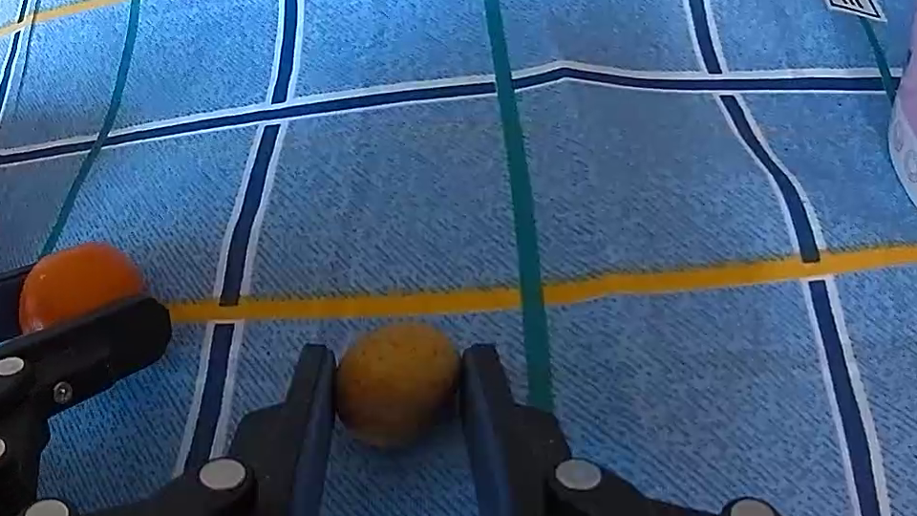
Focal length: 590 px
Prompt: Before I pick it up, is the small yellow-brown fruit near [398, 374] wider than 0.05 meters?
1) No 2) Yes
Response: 1

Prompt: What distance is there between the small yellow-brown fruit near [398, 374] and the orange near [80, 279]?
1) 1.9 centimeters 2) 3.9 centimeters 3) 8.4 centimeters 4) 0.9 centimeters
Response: 3

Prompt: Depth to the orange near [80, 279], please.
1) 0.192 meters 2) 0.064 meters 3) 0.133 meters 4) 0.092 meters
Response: 3

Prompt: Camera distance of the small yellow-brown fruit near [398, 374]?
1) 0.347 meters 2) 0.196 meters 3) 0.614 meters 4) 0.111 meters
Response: 4

